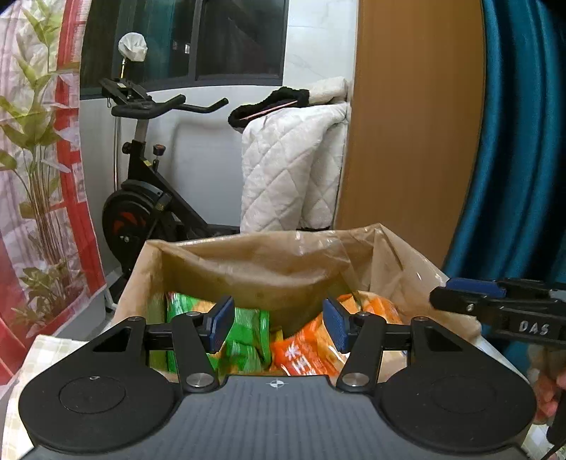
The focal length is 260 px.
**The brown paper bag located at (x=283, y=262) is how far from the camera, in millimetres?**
Approximately 305 mm

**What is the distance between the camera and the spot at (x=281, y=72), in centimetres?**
Approximately 98.9 cm

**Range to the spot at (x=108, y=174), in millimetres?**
Approximately 1179 mm

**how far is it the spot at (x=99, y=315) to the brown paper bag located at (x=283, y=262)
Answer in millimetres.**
Approximately 1038 mm

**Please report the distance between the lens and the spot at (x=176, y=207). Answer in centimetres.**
Approximately 100.9 cm

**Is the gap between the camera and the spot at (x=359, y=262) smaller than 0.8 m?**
Yes

